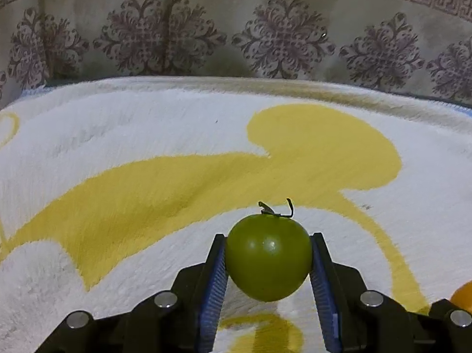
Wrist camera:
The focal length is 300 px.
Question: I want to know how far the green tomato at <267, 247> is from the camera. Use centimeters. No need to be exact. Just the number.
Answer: 10

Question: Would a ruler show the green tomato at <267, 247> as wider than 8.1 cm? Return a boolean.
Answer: false

